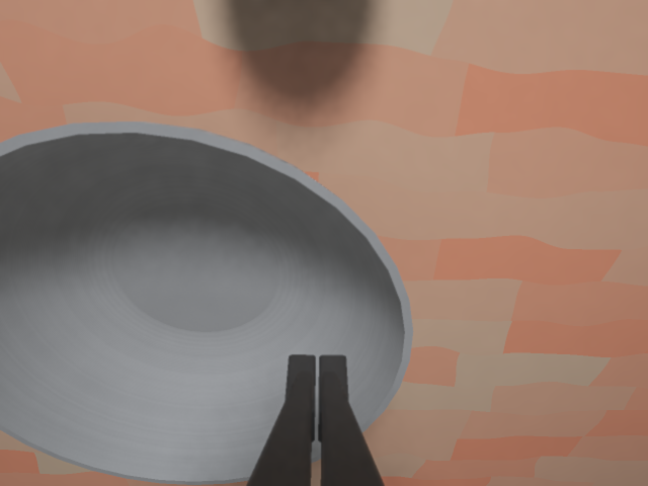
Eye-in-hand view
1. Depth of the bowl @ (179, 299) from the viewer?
8.5 inches
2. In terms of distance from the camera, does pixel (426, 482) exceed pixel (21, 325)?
yes
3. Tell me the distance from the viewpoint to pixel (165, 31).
6.1 inches
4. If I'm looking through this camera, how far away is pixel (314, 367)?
4.5 inches
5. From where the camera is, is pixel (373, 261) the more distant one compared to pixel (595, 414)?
no
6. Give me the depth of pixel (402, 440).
11.4 inches
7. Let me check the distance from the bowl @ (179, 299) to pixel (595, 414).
9.9 inches
